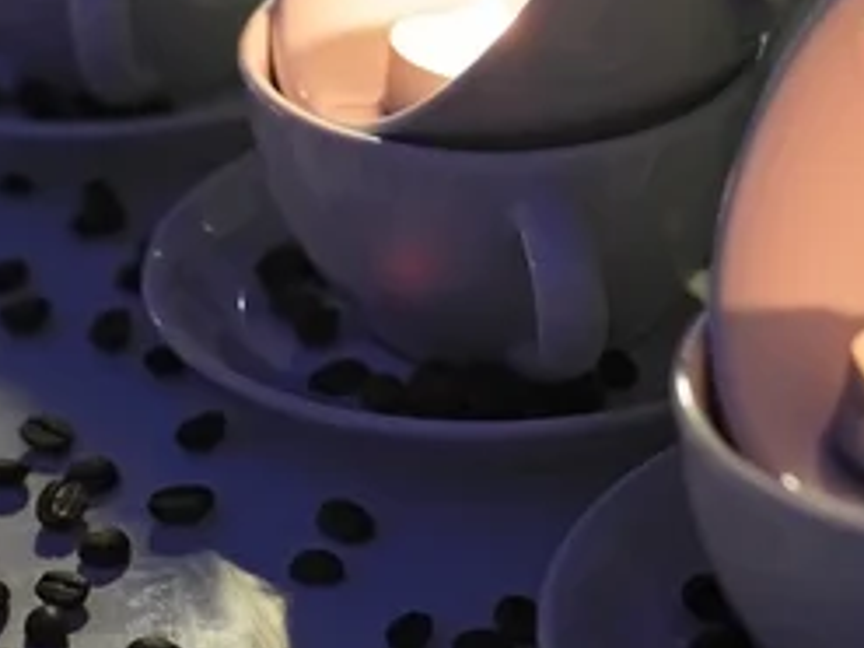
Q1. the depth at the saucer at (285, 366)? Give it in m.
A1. 0.766m

